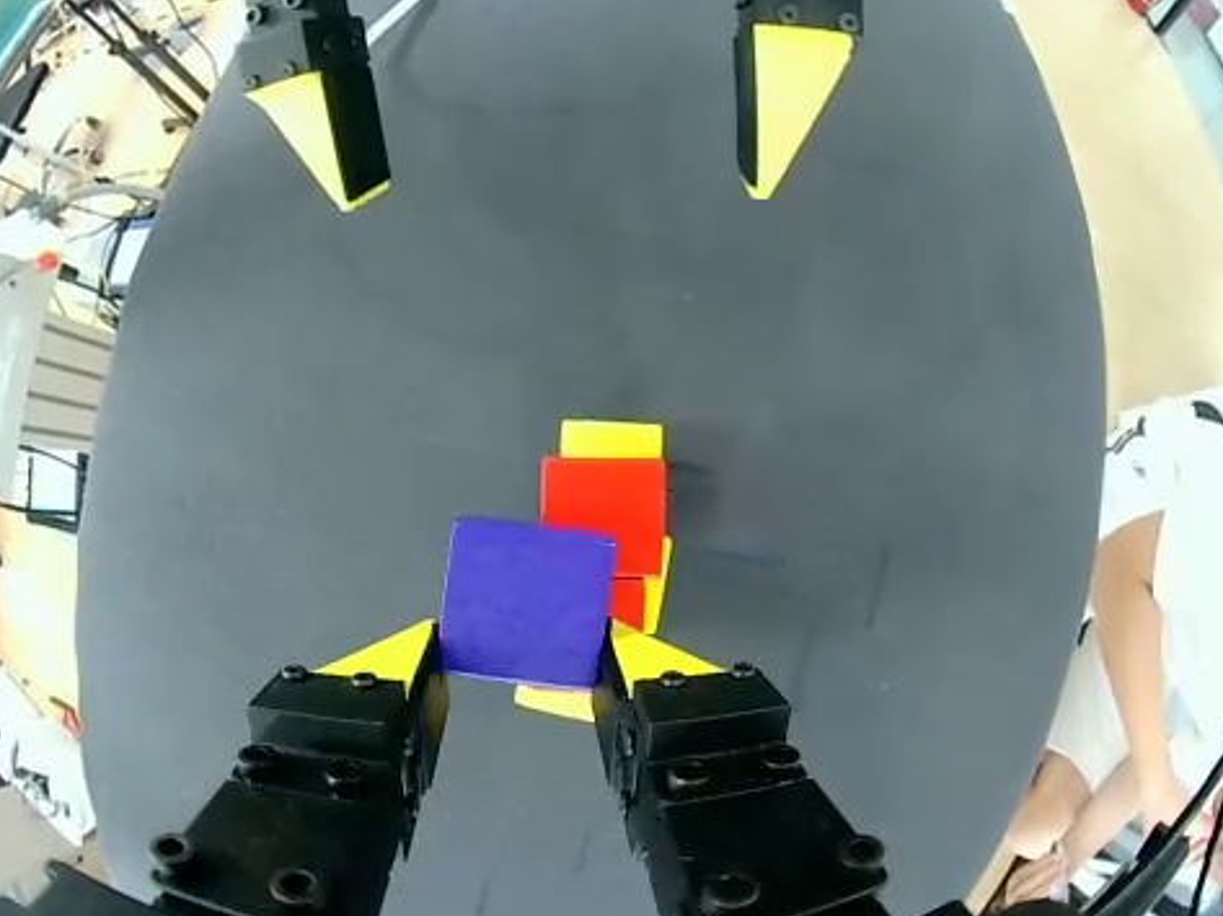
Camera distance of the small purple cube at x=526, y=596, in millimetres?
approx. 93 mm

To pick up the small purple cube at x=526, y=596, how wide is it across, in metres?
approx. 0.028 m

